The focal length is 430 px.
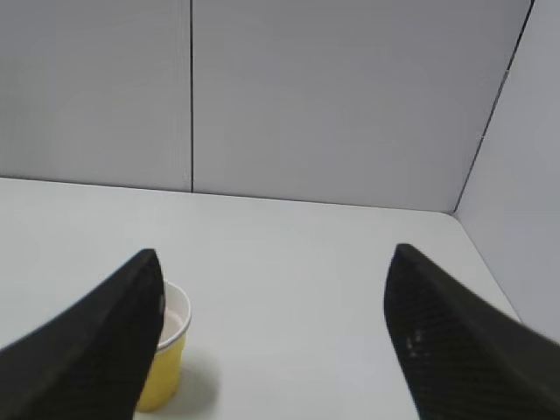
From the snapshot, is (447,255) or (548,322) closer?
(548,322)

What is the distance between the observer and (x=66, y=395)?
67mm

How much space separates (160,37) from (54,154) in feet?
0.741

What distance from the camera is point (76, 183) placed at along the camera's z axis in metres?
0.609

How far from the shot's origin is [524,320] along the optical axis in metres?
0.450

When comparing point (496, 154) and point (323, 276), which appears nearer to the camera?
point (323, 276)

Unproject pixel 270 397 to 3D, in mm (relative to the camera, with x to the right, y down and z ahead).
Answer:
(-9, 164, 349)

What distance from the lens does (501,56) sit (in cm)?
52.0

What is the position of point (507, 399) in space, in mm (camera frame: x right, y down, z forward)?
(34, 31, 65)

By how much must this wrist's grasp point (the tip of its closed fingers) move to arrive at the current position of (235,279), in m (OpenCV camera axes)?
(-0.048, 0.067, 0.341)

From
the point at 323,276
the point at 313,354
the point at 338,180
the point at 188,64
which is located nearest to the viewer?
the point at 313,354

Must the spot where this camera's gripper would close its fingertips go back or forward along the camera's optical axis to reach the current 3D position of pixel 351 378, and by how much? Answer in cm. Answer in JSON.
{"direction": "forward", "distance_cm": 24.9}

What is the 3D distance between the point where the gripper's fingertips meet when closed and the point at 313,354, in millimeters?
293

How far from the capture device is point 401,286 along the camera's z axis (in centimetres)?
10.9

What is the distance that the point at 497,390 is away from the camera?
0.068 meters

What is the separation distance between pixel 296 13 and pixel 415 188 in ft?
0.947

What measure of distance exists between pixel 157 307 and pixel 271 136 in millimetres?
471

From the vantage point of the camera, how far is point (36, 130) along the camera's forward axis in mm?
570

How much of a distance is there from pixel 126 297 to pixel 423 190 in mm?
572

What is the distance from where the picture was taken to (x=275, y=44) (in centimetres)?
51.2

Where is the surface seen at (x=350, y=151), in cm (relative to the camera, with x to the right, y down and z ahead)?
(9.3, -5.7, 58.3)

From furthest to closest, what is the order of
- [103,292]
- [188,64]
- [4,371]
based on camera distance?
[188,64] > [103,292] > [4,371]

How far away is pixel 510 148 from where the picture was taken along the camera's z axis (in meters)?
0.509

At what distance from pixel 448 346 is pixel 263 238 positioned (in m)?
0.445

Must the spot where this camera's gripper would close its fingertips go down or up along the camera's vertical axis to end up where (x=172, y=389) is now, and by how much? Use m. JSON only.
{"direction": "down", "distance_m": 0.127}

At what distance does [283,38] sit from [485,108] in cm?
27.2

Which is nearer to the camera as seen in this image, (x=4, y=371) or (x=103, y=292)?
(x=4, y=371)
